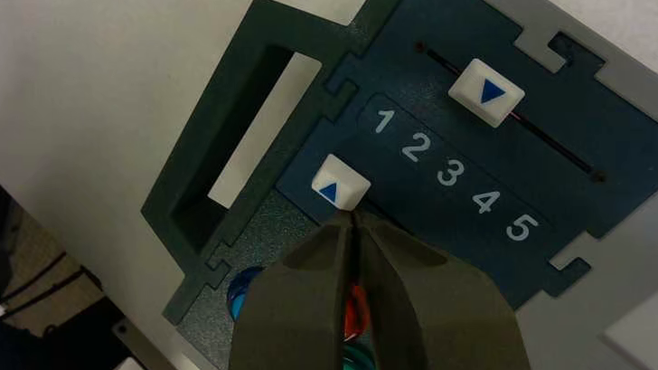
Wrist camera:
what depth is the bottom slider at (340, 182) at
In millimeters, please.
Along the camera's viewing axis, the bottom slider at (340, 182) is 139 mm out.
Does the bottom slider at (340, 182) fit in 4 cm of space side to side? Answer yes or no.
Yes
